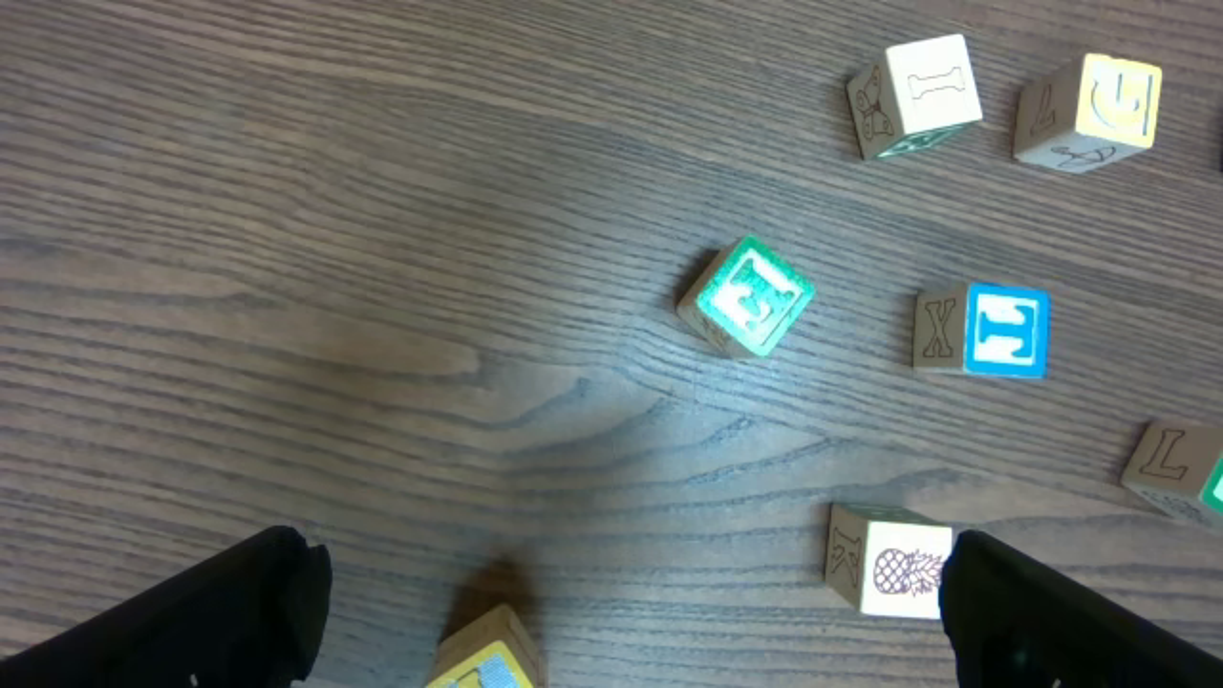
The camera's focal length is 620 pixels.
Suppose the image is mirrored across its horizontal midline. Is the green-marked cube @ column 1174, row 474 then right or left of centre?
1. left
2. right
2.
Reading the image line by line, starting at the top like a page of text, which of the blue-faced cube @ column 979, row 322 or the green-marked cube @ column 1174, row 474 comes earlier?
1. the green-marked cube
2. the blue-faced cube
2.
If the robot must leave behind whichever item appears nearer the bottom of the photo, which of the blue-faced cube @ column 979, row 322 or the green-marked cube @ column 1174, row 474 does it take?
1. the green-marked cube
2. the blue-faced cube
2.
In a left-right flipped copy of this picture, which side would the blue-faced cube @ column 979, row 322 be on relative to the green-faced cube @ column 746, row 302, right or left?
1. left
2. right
1.
